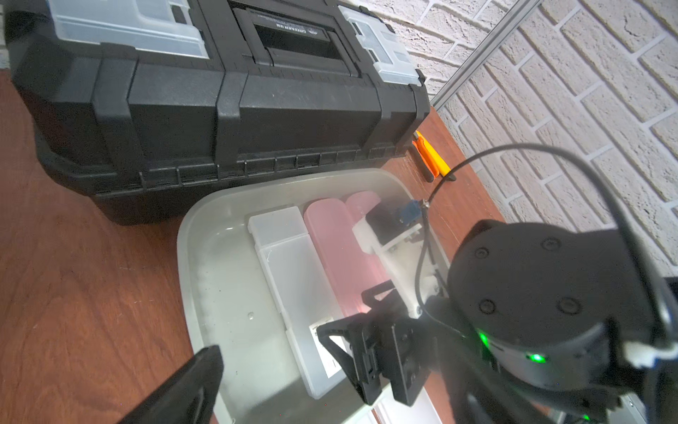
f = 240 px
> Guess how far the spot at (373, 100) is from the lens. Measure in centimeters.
approx. 27.4 centimeters
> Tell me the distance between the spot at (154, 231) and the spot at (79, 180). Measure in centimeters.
approx. 11.4 centimeters
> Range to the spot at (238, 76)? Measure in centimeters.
approx. 18.7 centimeters
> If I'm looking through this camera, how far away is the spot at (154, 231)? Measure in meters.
approx. 0.275 meters
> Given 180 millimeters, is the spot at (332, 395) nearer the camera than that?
nope
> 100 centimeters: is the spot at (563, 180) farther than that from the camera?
nope
